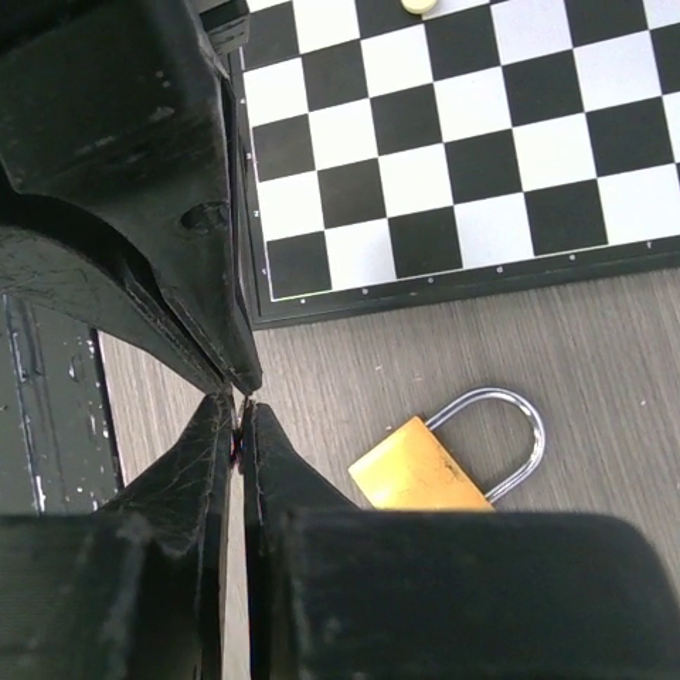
Input: Coming at the padlock near (408,475) from the side nearest the gripper: is that from the left or right in the image? Return JSON.
Output: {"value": "left"}
Input: Should someone push the padlock near (408,475) leftward, as the camera sees it, to bring it within the gripper's reach? Return JSON.
Output: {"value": "yes"}
